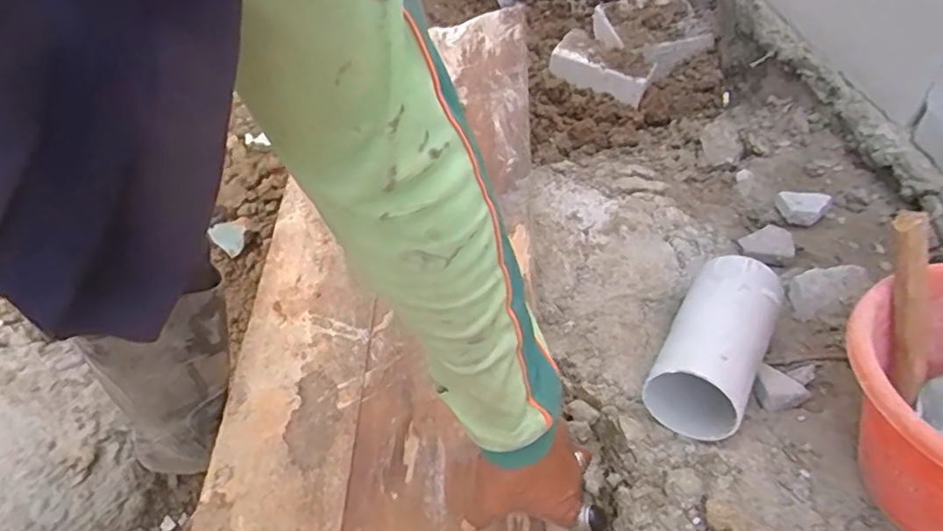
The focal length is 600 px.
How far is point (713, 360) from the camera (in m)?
0.587
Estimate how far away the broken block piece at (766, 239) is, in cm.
78.9
